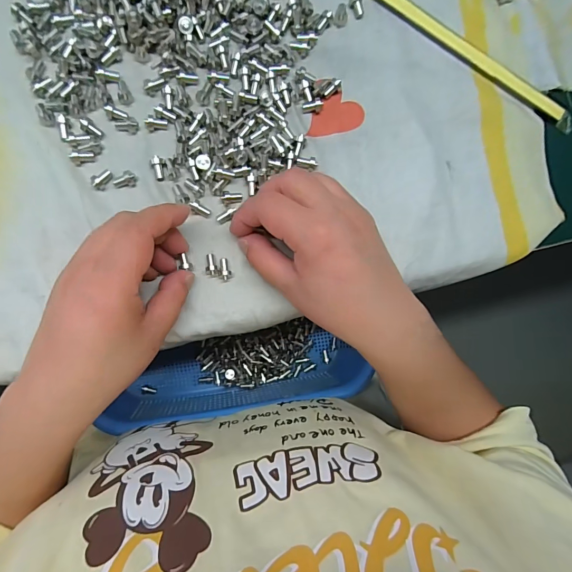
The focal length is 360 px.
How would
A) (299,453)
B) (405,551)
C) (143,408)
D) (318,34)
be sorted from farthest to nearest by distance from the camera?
1. (143,408)
2. (318,34)
3. (299,453)
4. (405,551)

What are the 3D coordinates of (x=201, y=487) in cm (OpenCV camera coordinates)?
(-5.0, 11.9, 20.4)

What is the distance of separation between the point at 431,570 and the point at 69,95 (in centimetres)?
35.7

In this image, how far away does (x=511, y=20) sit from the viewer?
0.314 meters

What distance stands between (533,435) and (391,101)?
0.924ft

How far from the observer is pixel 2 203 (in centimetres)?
23.8

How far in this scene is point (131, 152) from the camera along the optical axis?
0.256 m

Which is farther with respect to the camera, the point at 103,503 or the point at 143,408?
the point at 143,408

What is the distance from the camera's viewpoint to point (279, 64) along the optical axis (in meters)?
0.273

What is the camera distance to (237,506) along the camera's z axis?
19.7 centimetres

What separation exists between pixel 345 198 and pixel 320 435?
157mm

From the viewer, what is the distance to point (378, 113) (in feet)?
0.947

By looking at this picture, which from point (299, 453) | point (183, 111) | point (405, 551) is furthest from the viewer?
point (183, 111)

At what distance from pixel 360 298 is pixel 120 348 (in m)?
0.139

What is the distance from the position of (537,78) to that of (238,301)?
29.7cm

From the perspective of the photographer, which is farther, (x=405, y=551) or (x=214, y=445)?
(x=214, y=445)

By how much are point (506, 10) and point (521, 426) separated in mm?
331

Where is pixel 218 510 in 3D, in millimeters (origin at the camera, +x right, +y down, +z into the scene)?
(-39, 127, 194)

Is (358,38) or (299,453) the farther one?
(358,38)

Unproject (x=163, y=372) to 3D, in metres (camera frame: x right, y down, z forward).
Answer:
(-0.136, 0.097, 0.386)

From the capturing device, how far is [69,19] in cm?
25.1

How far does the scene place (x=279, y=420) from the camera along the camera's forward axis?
0.258 metres

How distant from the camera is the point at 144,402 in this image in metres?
0.370
